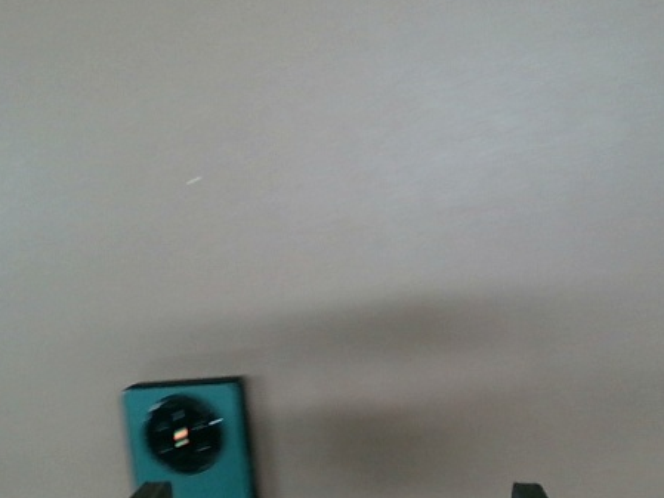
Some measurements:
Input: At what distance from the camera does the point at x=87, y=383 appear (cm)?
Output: I'd estimate 34.5 cm.
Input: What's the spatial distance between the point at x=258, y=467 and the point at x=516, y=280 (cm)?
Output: Estimated: 18.4 cm.
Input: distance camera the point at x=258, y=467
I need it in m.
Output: About 0.332 m from the camera.
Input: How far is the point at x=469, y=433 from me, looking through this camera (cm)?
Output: Maybe 31.2 cm.
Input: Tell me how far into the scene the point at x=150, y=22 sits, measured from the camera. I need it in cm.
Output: About 32.6 cm from the camera.
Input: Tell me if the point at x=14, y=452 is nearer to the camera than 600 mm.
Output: Yes.
